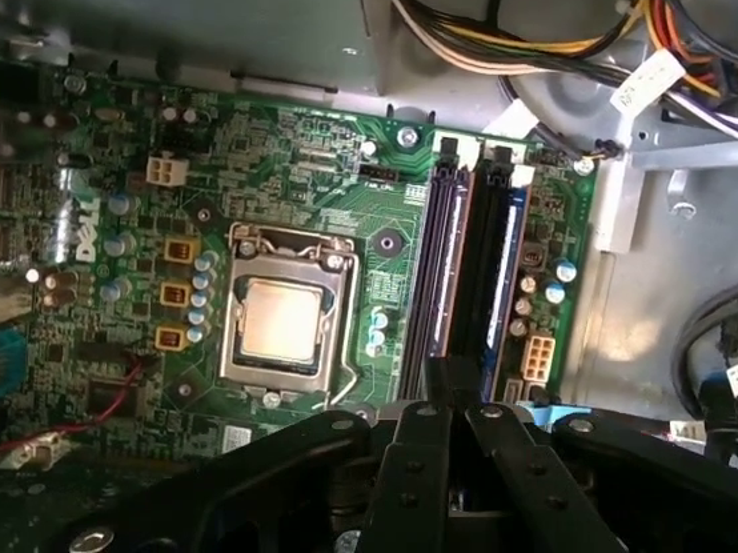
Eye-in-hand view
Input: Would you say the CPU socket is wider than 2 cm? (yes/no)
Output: yes
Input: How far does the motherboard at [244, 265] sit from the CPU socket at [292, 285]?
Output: 2.1 cm
